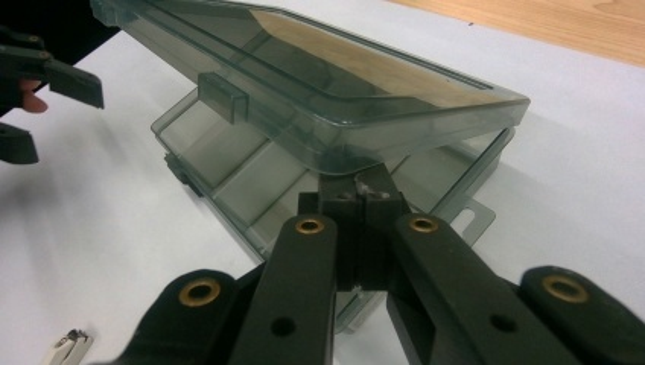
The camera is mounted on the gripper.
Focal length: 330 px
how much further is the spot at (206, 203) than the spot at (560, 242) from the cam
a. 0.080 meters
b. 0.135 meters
a.
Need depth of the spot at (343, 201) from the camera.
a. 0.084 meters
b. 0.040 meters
a.
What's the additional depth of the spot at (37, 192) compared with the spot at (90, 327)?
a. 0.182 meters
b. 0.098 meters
b.
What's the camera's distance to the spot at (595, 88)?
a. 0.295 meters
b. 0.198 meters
b.
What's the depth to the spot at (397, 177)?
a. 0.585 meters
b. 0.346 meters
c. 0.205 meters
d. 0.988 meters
c.
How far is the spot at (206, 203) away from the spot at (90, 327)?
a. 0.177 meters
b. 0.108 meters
b.
